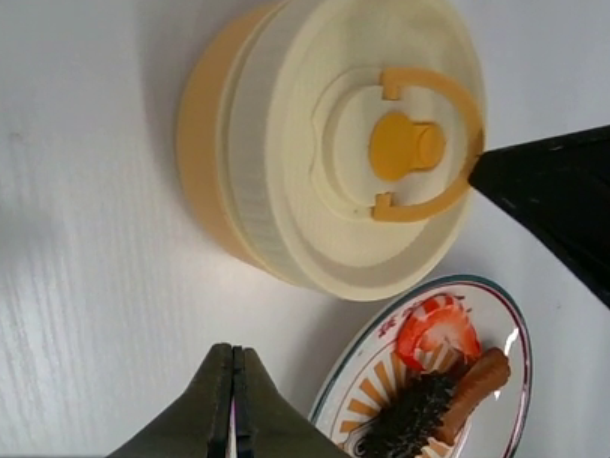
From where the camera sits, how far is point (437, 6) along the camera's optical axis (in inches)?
8.85

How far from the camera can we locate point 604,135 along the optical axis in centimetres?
17.5

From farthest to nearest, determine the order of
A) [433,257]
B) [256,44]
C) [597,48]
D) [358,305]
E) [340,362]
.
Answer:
[597,48] → [358,305] → [340,362] → [433,257] → [256,44]

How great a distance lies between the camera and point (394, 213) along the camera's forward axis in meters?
0.22

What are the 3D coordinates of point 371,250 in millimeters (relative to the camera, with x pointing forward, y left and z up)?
(229, -25, -8)

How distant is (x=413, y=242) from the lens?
0.24 m

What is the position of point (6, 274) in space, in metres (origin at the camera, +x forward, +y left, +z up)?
(0.202, 0.108, -0.016)

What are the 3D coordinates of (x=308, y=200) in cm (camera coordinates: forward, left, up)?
(20.3, -0.1, 0.9)

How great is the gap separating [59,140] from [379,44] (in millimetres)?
119

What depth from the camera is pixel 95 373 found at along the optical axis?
0.752 ft

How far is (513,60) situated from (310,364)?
0.21 m

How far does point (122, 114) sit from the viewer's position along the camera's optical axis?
222mm

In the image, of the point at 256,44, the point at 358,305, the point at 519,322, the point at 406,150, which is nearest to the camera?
the point at 256,44

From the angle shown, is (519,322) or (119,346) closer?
(119,346)

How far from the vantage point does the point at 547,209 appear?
0.19m

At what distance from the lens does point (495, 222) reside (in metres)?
0.38

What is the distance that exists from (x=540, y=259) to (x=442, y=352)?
0.399 feet

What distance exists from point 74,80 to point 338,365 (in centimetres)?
17.5

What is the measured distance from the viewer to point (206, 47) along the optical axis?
24.0cm

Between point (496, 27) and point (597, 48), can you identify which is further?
point (597, 48)

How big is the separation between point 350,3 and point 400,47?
2.9cm
